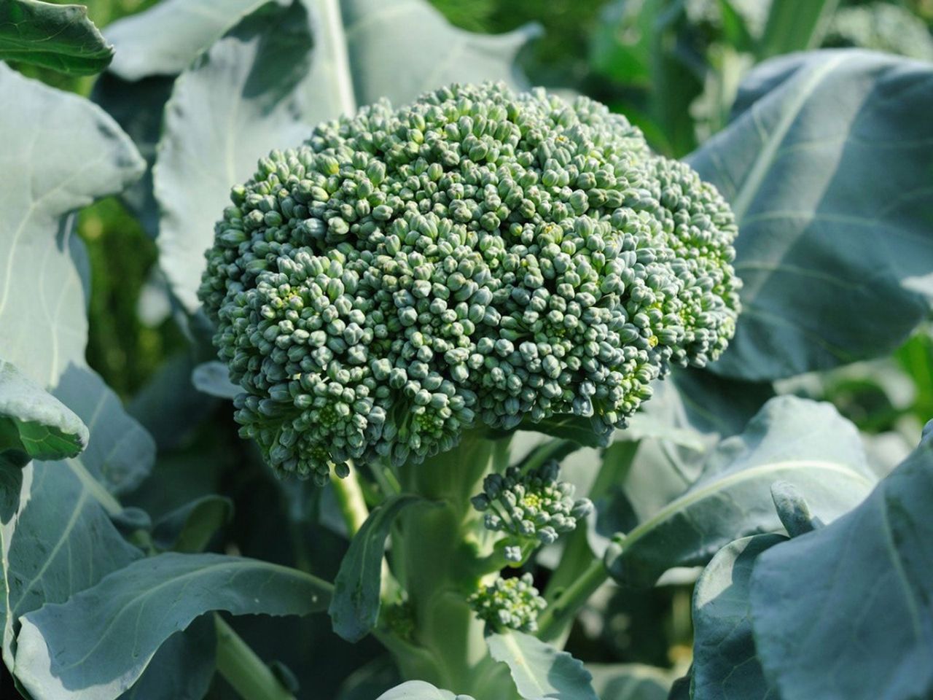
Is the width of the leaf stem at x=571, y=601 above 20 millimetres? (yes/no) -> no
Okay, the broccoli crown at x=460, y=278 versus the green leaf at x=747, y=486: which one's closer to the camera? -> the broccoli crown
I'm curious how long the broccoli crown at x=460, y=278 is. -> 126 millimetres
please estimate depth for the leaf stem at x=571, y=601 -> 396 millimetres
